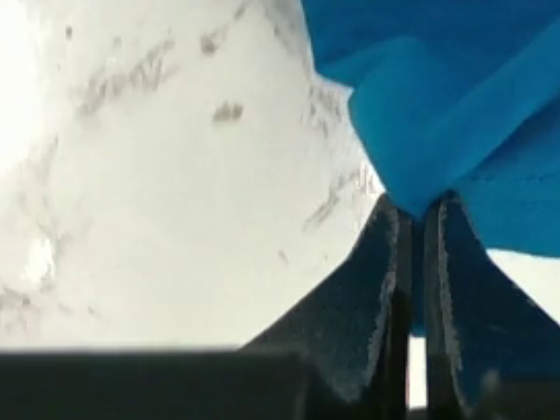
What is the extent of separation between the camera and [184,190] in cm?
30.5

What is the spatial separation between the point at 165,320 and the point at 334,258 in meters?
0.067

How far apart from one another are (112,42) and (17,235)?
7.7 centimetres

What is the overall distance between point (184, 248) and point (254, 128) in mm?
52

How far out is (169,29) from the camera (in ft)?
0.918

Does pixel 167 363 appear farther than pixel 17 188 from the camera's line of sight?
No

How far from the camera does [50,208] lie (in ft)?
0.986

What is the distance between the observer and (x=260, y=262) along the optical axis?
0.321 m

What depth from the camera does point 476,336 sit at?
0.268 feet

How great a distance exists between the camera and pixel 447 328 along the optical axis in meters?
0.085

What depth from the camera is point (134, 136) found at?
29.4cm

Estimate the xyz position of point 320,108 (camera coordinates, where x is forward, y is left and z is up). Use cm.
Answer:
(29.8, -1.5, 3.8)

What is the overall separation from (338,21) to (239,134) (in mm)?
55

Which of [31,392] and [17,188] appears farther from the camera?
[17,188]

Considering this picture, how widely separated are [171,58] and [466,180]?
157 millimetres

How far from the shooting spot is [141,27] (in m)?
0.278

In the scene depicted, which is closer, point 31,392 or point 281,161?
point 31,392

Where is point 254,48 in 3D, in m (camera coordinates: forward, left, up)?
(0.286, 0.009, 0.057)

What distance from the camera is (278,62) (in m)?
0.289

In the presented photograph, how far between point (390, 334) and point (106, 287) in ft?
0.789

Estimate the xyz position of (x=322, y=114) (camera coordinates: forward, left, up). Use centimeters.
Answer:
(29.9, -1.6, 3.6)
